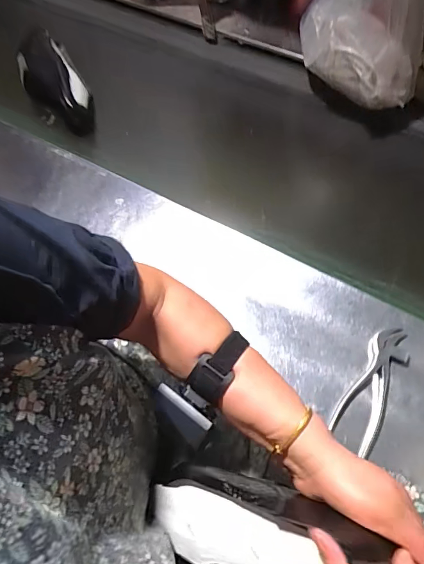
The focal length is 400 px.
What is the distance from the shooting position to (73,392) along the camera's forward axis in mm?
302

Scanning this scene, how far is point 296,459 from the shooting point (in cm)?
34.3

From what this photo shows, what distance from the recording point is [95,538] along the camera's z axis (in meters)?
0.329

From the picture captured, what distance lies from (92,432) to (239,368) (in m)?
0.134

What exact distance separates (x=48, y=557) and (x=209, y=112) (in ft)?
2.857

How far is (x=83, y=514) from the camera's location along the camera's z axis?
0.313 m

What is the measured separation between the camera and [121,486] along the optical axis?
0.371 m

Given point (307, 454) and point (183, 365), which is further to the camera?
point (183, 365)

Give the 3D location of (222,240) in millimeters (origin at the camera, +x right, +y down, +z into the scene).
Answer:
(17, -69, 662)

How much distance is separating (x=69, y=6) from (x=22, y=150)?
1.733 ft

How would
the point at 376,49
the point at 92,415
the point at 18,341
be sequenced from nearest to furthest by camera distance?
the point at 18,341 < the point at 92,415 < the point at 376,49

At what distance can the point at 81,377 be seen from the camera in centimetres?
30.4

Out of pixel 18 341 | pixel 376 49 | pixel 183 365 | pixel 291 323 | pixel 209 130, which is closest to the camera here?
pixel 18 341

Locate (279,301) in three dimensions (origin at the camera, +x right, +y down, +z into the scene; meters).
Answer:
(0.102, 0.030, 0.613)

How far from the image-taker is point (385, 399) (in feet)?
1.804

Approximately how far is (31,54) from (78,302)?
2.512 feet

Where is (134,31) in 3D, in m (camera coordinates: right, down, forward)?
(-0.188, -0.609, 0.979)

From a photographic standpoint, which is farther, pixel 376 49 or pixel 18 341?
pixel 376 49

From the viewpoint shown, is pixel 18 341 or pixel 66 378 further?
pixel 66 378

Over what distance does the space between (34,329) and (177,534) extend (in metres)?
0.271

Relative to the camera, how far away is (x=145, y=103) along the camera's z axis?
963 millimetres

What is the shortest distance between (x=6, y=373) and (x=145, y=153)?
0.824 meters

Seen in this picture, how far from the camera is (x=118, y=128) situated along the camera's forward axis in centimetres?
101.1
